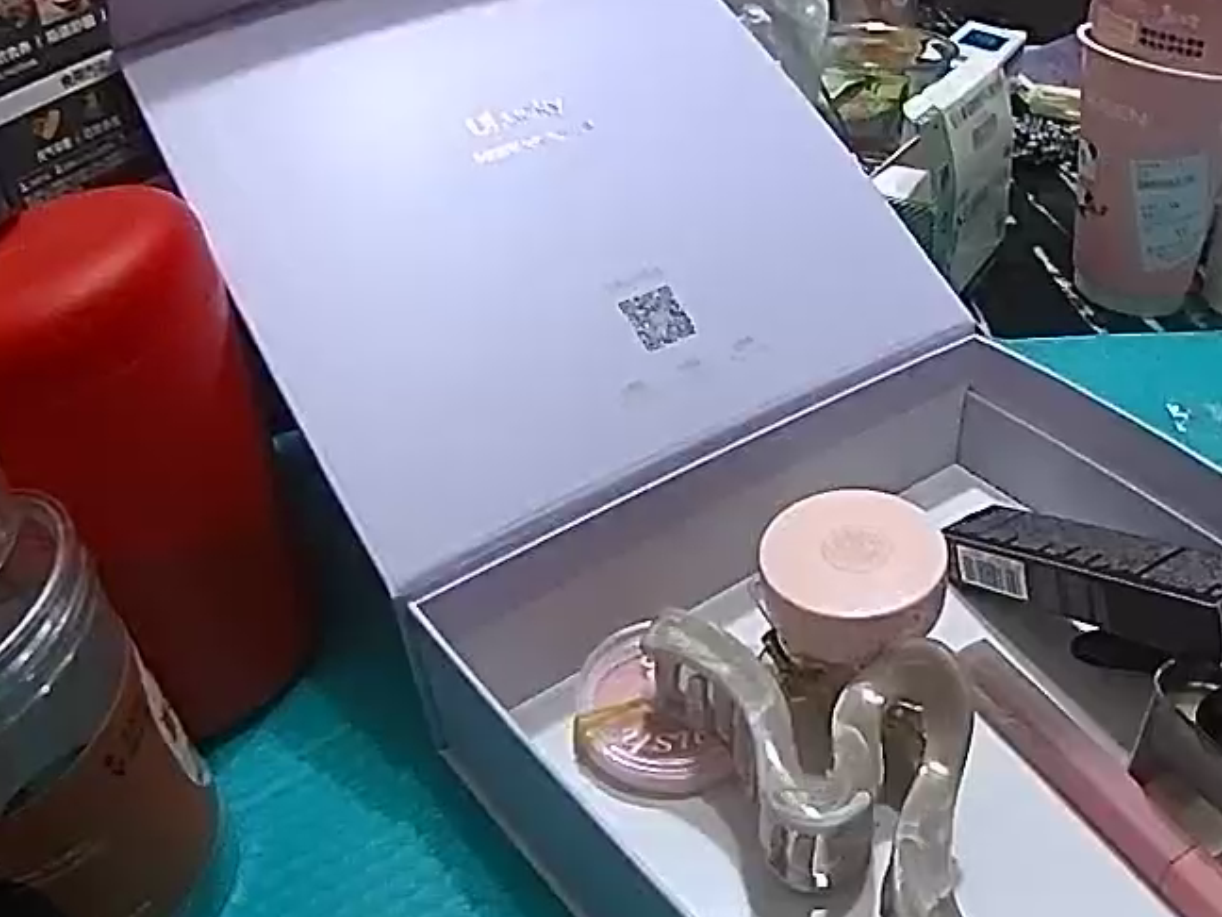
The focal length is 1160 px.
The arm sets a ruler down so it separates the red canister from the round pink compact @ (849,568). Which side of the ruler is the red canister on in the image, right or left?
Left
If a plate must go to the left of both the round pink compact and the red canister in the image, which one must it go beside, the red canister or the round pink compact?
The red canister
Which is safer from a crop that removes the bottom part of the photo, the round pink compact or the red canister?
The red canister
